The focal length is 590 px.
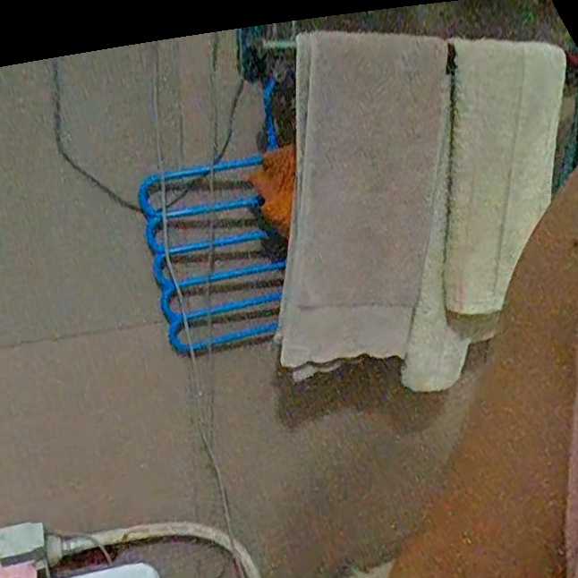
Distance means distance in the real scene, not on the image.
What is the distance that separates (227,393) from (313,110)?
384 mm

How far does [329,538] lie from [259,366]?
34.8cm

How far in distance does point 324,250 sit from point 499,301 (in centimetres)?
24.0

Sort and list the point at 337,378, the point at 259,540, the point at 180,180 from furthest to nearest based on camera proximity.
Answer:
the point at 259,540 > the point at 337,378 > the point at 180,180

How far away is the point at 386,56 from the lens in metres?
0.560

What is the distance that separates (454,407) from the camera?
905mm

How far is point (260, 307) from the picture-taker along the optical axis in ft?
2.461

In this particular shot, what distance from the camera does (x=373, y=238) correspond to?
636 millimetres

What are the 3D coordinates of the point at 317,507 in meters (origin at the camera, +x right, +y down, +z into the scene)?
(0.043, 0.336, 0.908)

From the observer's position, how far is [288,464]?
85.8 centimetres

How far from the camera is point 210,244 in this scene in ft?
2.196

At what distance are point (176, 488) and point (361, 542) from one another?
0.352 m

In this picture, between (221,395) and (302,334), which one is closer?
(302,334)

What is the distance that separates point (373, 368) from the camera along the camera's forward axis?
693 millimetres

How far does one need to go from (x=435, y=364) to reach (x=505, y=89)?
1.070 ft

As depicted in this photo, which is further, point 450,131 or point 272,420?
point 272,420

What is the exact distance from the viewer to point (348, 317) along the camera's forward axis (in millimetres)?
653

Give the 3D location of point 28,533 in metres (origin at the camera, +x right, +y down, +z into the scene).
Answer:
(-0.298, 0.280, 0.677)

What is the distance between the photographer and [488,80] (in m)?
0.604

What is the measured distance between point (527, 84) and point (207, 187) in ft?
1.164

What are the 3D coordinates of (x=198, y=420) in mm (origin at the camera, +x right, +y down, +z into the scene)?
(-115, 167, 753)

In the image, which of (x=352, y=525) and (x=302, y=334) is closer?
(x=302, y=334)

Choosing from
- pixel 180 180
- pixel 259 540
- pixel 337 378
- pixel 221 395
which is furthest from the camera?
pixel 259 540
